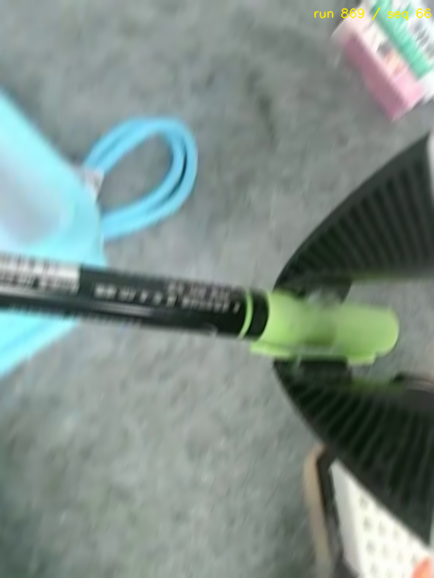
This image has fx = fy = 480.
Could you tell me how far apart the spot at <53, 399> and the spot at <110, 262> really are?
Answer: 6.5 centimeters
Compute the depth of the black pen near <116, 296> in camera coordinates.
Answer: 10.6 centimeters
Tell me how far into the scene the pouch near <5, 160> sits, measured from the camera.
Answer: 20.9 centimeters
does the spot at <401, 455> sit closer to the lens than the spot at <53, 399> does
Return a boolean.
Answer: true
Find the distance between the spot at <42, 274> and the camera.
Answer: 10.0 centimeters
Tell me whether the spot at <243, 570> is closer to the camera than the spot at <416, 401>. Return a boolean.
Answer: false
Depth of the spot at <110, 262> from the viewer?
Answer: 22.0 centimeters
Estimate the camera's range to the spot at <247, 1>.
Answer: 25.3 centimeters
